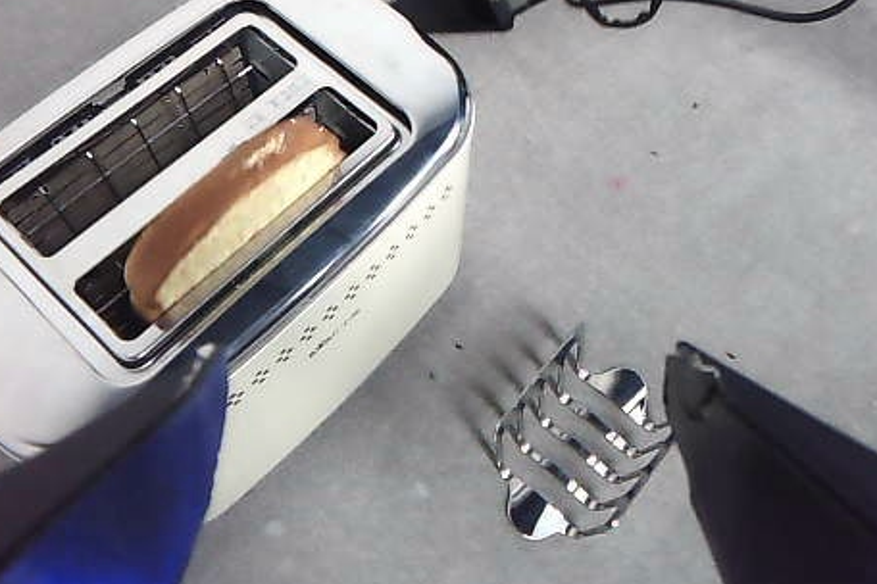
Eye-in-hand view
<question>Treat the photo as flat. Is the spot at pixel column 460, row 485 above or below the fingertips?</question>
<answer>below</answer>
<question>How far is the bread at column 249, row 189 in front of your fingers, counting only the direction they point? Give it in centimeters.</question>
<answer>~19.1 centimeters</answer>
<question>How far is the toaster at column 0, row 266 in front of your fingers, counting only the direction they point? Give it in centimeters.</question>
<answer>~20.4 centimeters</answer>
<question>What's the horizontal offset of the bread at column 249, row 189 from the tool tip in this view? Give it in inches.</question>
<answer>left by 2.9 inches</answer>
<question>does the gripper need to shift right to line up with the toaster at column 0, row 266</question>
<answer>no</answer>
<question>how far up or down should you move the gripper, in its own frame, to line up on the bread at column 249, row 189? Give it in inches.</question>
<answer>down by 1.5 inches</answer>
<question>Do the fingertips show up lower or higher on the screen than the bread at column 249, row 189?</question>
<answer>lower</answer>
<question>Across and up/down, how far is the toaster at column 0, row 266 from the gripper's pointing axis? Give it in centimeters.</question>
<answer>left by 17.9 centimeters and down by 7.6 centimeters</answer>
